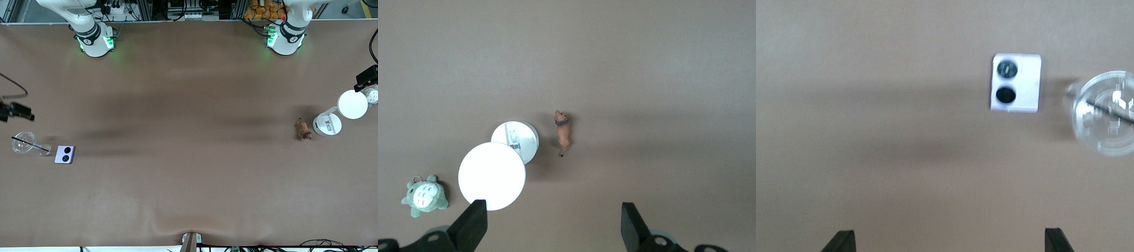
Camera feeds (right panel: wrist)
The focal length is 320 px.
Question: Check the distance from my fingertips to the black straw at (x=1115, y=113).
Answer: 27.9 cm

